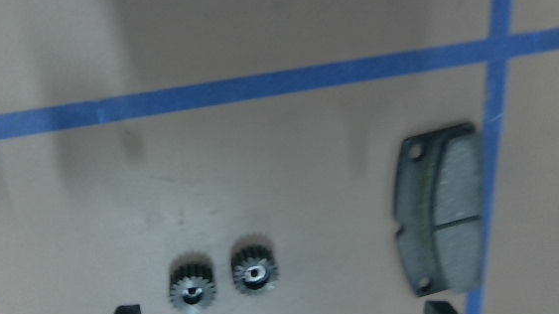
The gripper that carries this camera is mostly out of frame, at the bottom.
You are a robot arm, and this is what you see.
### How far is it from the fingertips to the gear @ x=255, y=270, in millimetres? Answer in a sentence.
The straight-line distance between the gripper tips and the gear @ x=255, y=270 is 58 mm.

